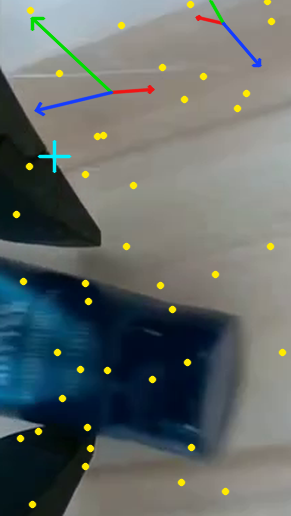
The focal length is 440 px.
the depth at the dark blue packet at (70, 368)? ~3.3 in
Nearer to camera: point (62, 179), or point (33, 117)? Point (62, 179)
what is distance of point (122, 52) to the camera ~4.8 in
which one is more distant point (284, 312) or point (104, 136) Point (104, 136)
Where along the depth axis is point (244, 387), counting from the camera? ~3.8 in
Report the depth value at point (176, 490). ~3.8 in
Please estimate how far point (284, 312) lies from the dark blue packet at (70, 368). ~1.9 in
